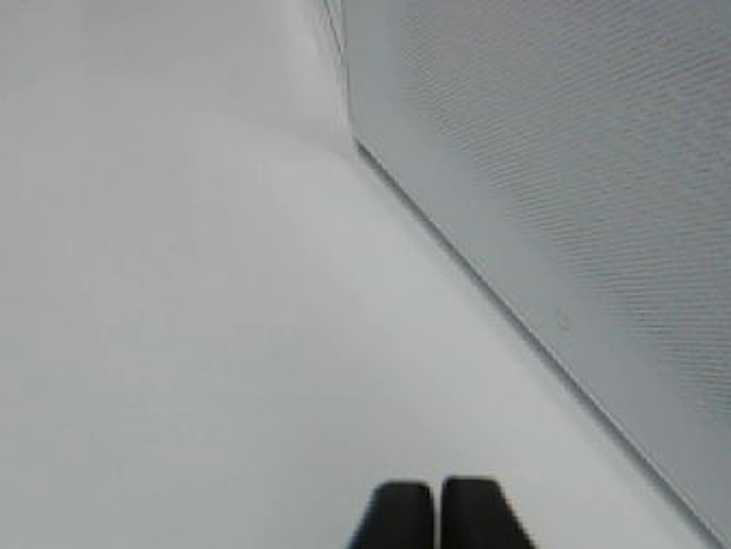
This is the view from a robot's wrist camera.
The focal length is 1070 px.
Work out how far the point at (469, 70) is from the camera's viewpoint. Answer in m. around 0.377 m
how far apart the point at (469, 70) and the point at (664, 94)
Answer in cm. around 10.5 cm
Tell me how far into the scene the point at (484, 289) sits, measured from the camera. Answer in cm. around 43.5 cm
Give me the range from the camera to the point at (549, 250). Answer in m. around 0.376 m
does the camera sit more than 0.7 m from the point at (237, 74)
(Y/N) N
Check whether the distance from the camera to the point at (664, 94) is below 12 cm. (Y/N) N
